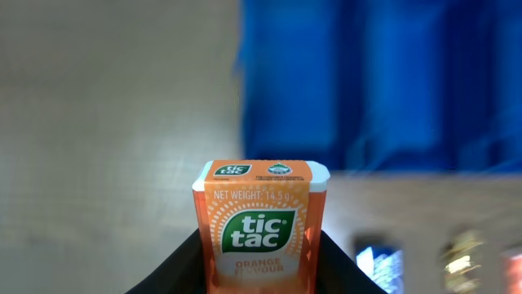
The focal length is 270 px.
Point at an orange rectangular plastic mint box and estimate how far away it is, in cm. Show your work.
Location: (259, 197)
Edges: (199, 227), (320, 227)
Apparent size = 320 − 199 = 121 px
Real size ≈ 3.2 cm
Distance from the camera = focal length × real size / apparent size = 270 × 3.2 / 121 = 7.1 cm
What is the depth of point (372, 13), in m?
0.242
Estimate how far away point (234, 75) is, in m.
0.250
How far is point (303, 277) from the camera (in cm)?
7.5
